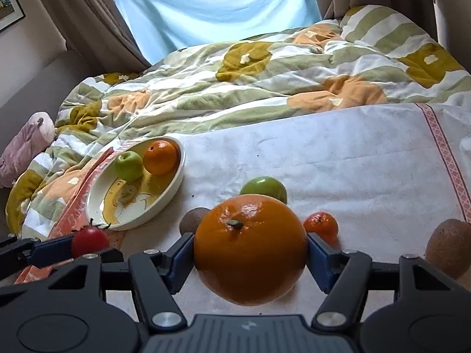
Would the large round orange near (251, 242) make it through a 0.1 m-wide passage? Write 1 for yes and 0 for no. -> 1
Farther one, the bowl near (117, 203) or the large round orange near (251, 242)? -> the bowl
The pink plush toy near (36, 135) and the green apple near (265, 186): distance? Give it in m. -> 1.210 m
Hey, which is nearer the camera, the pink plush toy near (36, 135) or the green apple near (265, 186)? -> the green apple
